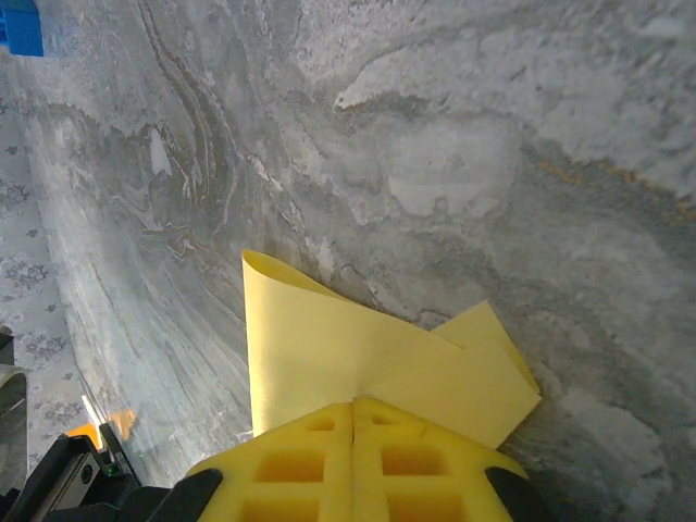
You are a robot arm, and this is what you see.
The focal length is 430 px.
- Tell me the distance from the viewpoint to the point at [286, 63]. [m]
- 0.090 m.
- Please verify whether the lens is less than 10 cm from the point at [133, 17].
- no
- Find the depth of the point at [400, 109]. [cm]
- Somewhere near 7.0 cm.
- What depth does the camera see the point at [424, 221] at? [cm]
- It's roughly 7.1 cm from the lens.
